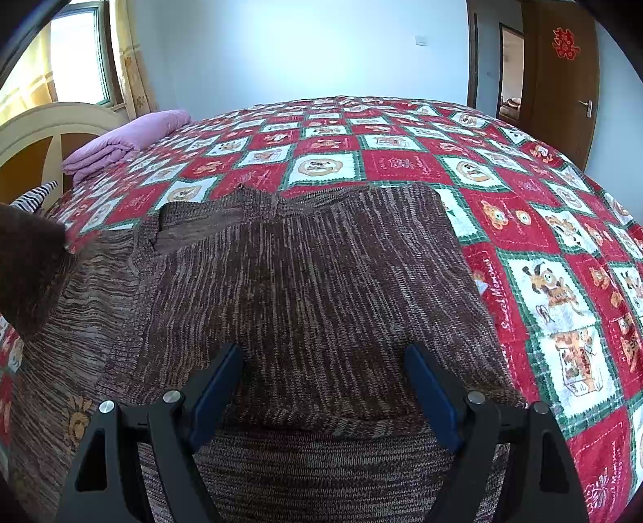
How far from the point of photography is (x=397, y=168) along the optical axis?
26.2cm

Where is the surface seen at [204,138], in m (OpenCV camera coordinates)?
(-0.300, -0.322, 0.542)

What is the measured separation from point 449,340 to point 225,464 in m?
0.118

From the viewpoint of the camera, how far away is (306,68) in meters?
1.460

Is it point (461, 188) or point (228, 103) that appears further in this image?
point (228, 103)

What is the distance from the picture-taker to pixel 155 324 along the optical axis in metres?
0.134

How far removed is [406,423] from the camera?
8.1cm

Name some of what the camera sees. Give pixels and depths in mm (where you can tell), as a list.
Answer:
- cream headboard (42,132)
- brown door (565,79)
- brown knitted sweater (320,283): 142 mm

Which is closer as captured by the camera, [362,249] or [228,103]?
[362,249]

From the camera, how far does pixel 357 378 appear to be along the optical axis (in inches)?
3.92

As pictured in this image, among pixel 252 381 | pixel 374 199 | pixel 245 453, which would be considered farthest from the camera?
pixel 374 199

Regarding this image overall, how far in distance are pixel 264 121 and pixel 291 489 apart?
2.272 ft

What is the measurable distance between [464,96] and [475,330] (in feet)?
7.657

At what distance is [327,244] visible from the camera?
164 millimetres

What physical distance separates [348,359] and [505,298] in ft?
0.360

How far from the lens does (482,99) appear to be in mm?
2630

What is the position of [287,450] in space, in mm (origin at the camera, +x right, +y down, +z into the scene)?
(-14, 76, 80)

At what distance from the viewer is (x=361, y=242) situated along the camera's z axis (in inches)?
6.36
